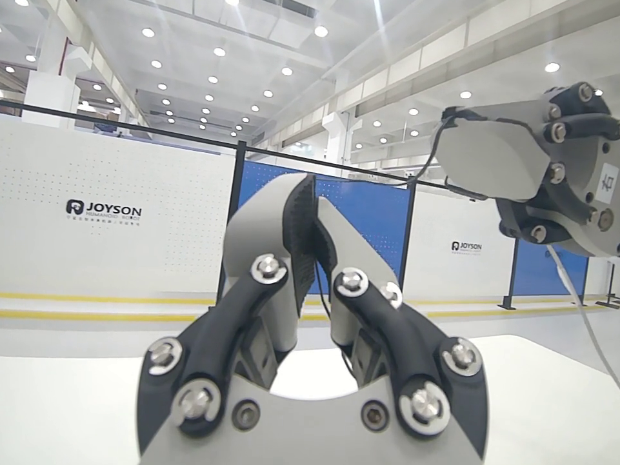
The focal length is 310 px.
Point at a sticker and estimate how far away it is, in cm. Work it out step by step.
Location: (609, 176)
Endpoints: (602, 202), (612, 164)
Apparent span = √((612 − 602)² + (202 − 164)²) = 39 px
Physical span ≈ 1.9 cm
Depth = focal length × physical span ÷ apparent span = 310 × 1.9 ÷ 39 = 15.1 cm
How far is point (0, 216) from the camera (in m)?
1.610
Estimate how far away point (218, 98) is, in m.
7.079
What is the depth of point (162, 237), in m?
1.941
